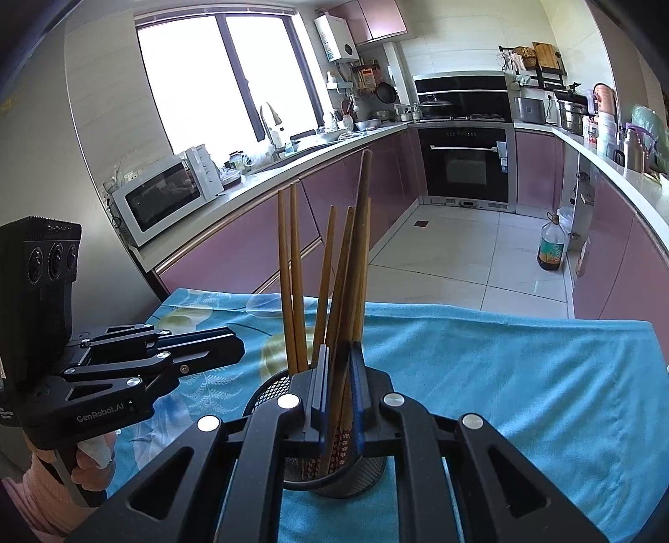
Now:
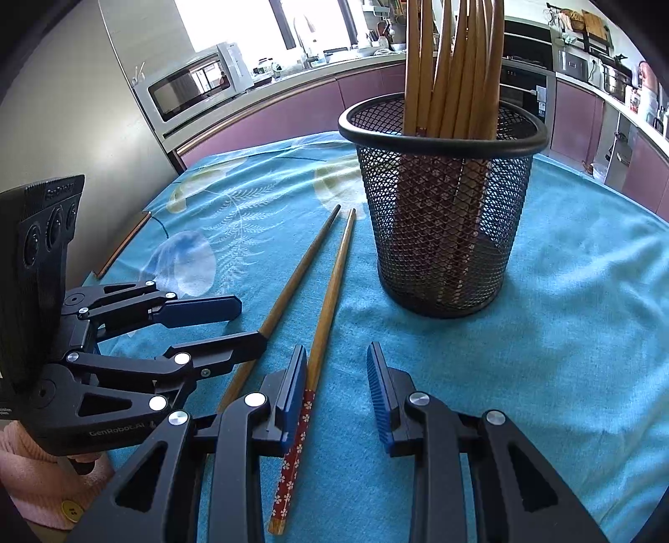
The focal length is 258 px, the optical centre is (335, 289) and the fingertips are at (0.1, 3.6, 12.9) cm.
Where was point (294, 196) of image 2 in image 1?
[246, 379]
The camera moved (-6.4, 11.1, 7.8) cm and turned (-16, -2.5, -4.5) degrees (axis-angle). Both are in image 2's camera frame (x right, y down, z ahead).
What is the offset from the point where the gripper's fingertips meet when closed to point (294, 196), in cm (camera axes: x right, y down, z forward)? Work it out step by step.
Same point in image 1: (246, 379)
Lens distortion: too large to triangulate
Estimated depth ≈ 24.2 cm
Right of the camera ≈ -4.1 cm
Down from the camera ≈ -9.3 cm
From the fingertips = (right, down, depth) - fingertips = (-4.1, -9.3, 24.2) - (0.1, 3.6, 12.9) = (-4.2, -12.9, 11.3) cm
Between the fingers? no
